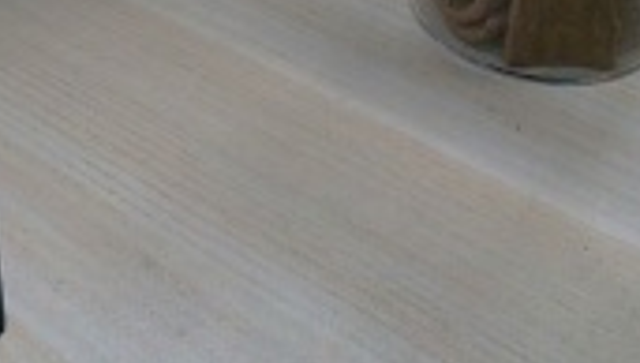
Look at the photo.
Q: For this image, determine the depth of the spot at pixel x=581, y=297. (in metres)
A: 0.148 m
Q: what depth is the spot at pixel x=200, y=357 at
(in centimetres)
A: 13.8 cm
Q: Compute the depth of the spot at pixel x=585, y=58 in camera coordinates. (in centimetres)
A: 18.3 cm
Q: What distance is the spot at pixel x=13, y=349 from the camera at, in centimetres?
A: 13.8 cm
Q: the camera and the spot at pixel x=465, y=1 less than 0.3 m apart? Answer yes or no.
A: Yes
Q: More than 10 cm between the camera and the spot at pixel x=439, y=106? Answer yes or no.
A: Yes
